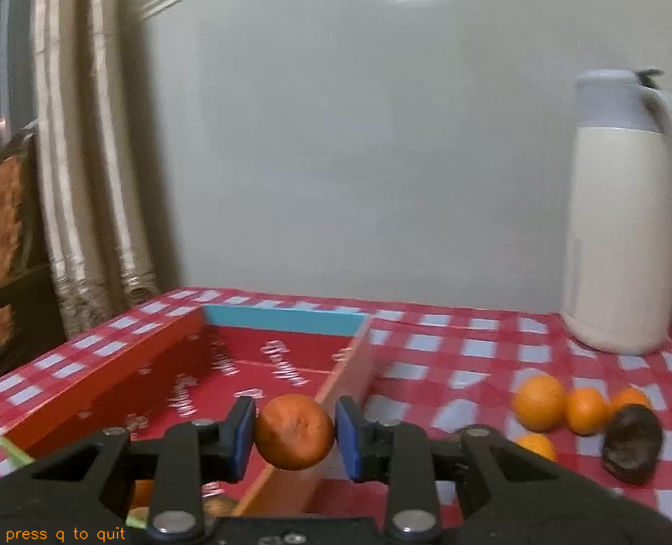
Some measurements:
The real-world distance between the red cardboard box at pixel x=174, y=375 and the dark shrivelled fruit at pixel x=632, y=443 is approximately 35.1 cm.
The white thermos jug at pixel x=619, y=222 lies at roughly 29.3 cm from the camera.
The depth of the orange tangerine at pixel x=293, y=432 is 11.2 cm.
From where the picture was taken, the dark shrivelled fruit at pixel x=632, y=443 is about 17.7 cm away.
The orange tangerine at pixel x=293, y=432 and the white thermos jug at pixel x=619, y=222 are 33.2 cm apart.
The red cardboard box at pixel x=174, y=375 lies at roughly 32.6 cm from the camera.
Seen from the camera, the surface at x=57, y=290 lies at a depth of 63.9 cm.
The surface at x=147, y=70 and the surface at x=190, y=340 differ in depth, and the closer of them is the surface at x=190, y=340.
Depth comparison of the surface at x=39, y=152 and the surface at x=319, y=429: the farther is the surface at x=39, y=152.
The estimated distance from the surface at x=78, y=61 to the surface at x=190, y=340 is 59.1 cm.
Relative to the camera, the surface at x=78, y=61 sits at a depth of 55.4 cm.
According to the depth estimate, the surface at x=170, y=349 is 32.5 cm from the camera.
